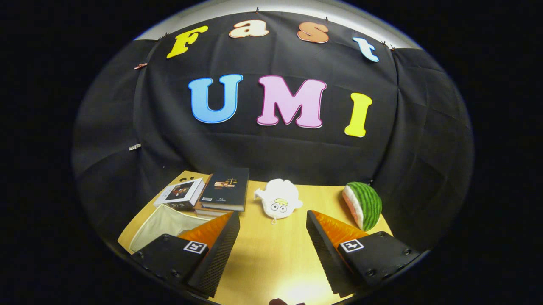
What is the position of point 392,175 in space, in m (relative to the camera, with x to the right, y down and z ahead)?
(0.867, 0.150, 0.752)

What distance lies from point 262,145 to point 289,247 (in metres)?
0.60

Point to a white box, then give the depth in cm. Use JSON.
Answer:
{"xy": [180, 194], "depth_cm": 46.5}

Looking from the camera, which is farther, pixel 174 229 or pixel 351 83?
pixel 351 83

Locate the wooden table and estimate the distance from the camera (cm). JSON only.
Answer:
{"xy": [271, 258], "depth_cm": 33.3}

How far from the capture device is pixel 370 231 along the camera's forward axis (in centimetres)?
39.9

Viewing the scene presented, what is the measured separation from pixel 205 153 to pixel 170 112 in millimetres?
393

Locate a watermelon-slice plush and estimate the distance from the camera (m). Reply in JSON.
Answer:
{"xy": [364, 204], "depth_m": 0.422}

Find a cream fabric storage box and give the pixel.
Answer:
[163,224]

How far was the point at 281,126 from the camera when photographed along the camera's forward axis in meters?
0.73

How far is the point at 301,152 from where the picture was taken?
80.3 cm

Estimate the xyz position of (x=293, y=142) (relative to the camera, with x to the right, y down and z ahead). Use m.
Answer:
(0.103, -0.103, 0.775)

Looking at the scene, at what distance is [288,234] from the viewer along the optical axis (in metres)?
0.44

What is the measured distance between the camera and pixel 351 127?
738 mm

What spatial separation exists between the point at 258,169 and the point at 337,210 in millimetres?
525

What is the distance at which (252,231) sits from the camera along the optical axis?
44.8 centimetres

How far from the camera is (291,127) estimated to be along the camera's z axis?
0.74 m

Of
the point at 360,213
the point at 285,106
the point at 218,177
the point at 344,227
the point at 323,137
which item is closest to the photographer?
the point at 344,227

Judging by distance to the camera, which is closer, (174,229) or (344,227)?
(344,227)

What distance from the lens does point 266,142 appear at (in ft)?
2.54

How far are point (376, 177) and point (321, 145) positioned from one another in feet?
2.05
